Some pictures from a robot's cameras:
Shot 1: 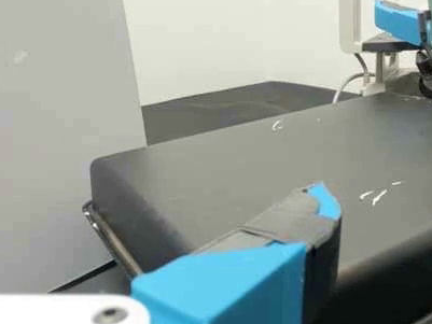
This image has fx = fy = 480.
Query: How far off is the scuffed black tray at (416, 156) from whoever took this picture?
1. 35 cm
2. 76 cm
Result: 1
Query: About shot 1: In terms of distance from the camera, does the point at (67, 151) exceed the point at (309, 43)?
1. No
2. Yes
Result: 1
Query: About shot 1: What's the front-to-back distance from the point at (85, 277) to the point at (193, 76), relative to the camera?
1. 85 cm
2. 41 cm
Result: 1
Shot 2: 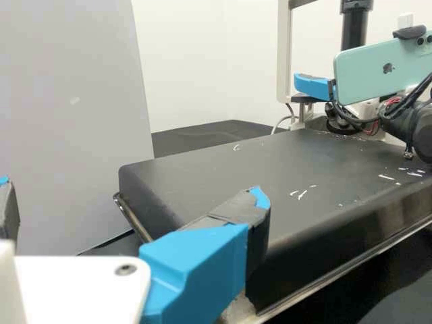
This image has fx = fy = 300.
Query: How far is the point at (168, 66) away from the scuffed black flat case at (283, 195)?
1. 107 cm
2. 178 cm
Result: 1
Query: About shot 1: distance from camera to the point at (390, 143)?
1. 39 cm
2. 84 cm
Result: 1
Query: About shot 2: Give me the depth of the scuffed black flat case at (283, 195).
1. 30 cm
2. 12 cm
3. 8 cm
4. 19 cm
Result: 1
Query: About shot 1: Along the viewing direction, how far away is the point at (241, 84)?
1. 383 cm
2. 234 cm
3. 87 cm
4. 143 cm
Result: 4
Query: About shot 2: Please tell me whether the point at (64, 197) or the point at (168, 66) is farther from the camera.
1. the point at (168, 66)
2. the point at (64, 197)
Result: 1
